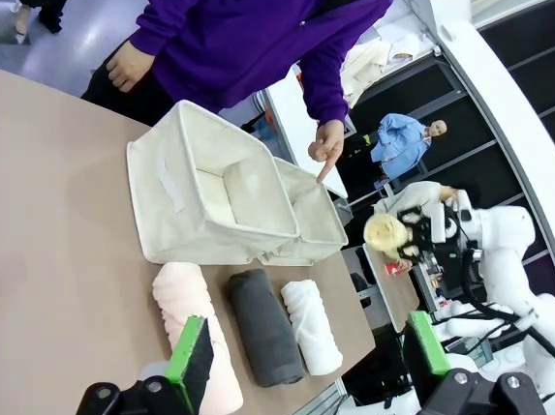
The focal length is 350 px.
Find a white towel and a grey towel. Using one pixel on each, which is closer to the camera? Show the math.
White towel: at (300, 294), depth ~ 73.4 cm
Grey towel: at (272, 352), depth ~ 55.0 cm
Comparison: 55.0 < 73.4
Closer to the camera: grey towel
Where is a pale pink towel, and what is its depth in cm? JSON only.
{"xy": [180, 286], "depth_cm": 43.9}
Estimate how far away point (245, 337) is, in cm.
57.5
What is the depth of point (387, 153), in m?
2.780
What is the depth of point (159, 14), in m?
0.520
